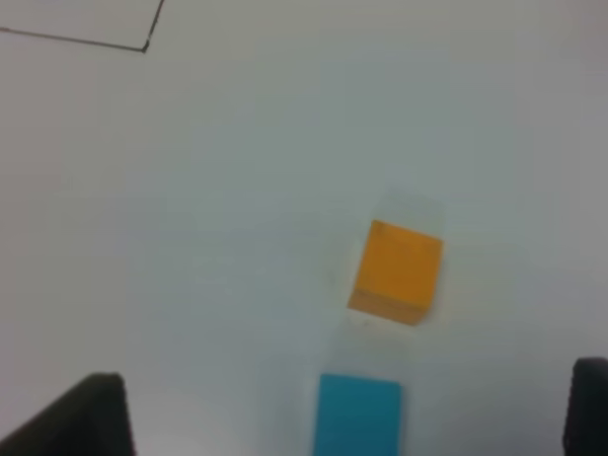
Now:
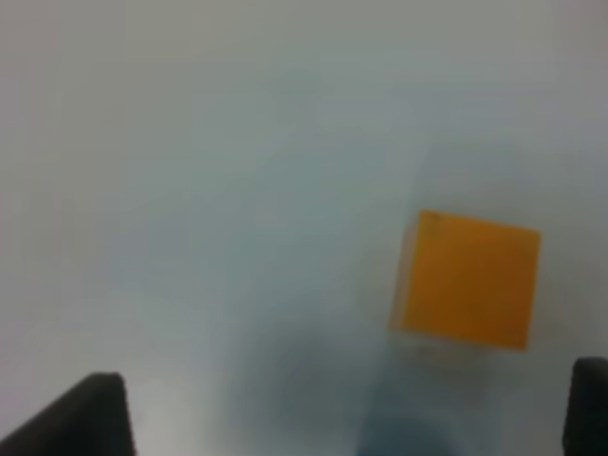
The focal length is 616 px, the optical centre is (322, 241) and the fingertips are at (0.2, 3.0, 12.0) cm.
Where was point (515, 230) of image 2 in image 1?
[428, 238]
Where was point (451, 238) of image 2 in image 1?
[389, 237]
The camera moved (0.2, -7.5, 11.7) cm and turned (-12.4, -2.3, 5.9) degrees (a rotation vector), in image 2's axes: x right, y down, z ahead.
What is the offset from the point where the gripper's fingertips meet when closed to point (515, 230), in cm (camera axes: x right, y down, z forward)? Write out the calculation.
In image 1: (428, 238)
Lens distortion: small
With the camera's turn undone = (428, 238) rotated by (12.4, 2.3, -5.9) degrees = (449, 89)
Shift in y = 89 - 230 = -141 px
Pixels from centre = 89 - 241 = -152 px
Depth = (focal length × move down - pixels from centre × move ahead) / shift = (616 × (-7.5) - (-152) × 11.7) / (-141) = (-4620 - (-1778.4)) / (-141) = -2841.6 / (-141) = 20.2 cm
Right of the camera = (x - centre x) × depth / focal length = (515 - 322) × 20.2 / 616 = 6.3 cm
Down from the camera = (y - centre y) × depth / focal length = (230 - 241) × 20.2 / 616 = -0.4 cm
From the fingertips = (right, down, depth) - fingertips = (6.3, -0.4, 20.2) - (0.2, 3.0, 12.0) = (6.1, -3.4, 8.2) cm
Between the fingers? no
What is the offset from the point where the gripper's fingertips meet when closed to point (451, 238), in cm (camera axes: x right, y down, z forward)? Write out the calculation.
In image 1: (389, 237)
Lens distortion: small
With the camera's turn undone = (389, 237) rotated by (12.4, 2.3, -5.9) degrees = (409, 93)
Shift in y = 93 - 238 = -145 px
Pixels from centre = 93 - 241 = -148 px
Depth = (focal length × move down - pixels from centre × move ahead) / shift = (616 × (-7.5) - (-148) × 11.7) / (-145) = (-4620 - (-1731.6)) / (-145) = -2888.4 / (-145) = 19.9 cm
Right of the camera = (x - centre x) × depth / focal length = (451 - 322) × 19.9 / 616 = 4.2 cm
Down from the camera = (y - centre y) × depth / focal length = (238 - 241) × 19.9 / 616 = -0.1 cm
From the fingertips = (right, down, depth) - fingertips = (4.2, -0.1, 19.9) - (0.2, 3.0, 12.0) = (4.0, -3.1, 7.9) cm
Between the fingers? no
